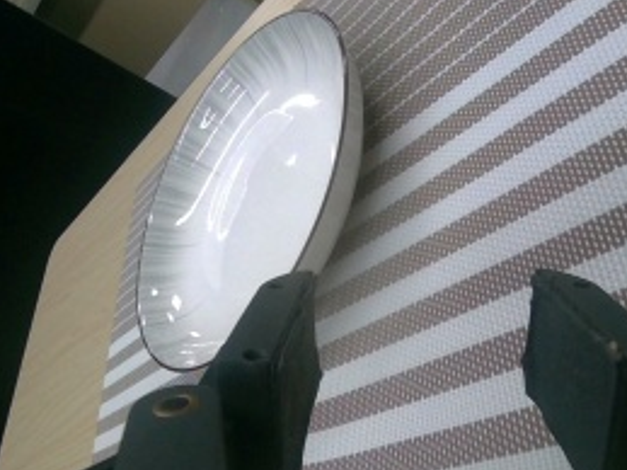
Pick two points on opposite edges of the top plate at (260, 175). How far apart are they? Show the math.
Physical span: about 17.2 cm
Edge pixels: (168, 367), (336, 31)
Span in pixels = sqrt((336 - 168)^2 + (367 - 31)^2) = 376 px
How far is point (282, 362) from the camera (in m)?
0.077
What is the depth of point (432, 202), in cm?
20.0
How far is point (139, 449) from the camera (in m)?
0.061
